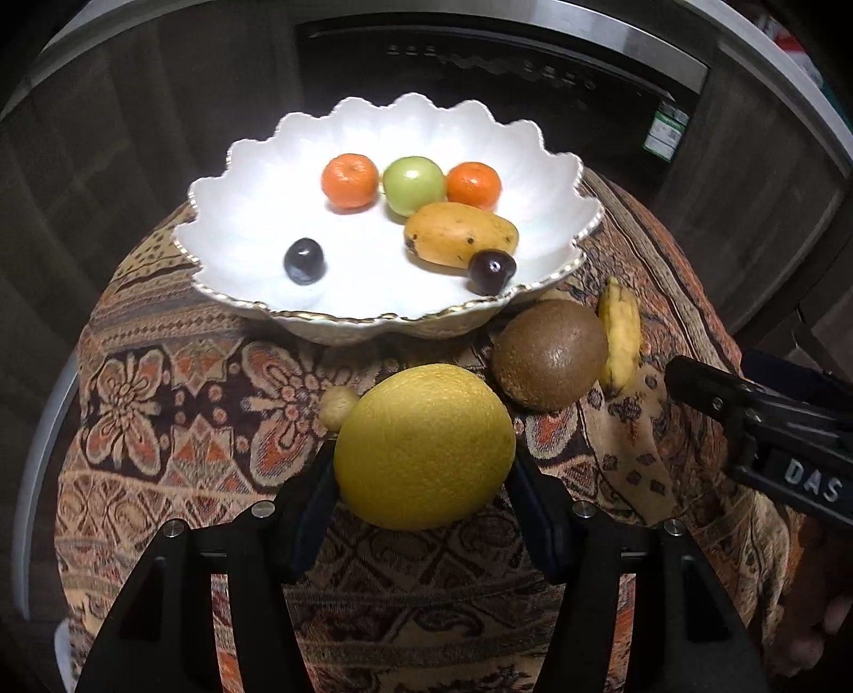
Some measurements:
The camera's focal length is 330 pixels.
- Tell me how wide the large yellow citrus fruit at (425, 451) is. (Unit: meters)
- Close to 0.057 m.
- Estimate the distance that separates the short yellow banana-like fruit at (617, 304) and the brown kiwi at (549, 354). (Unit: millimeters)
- Estimated: 86 mm.
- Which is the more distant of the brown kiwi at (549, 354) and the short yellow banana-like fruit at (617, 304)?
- It would be the short yellow banana-like fruit.
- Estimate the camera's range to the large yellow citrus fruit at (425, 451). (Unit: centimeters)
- I'd say 8.9 cm.
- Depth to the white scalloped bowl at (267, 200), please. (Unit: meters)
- It's roughly 0.223 m from the lens.
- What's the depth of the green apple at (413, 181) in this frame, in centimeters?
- Somewhere near 20.4 cm.
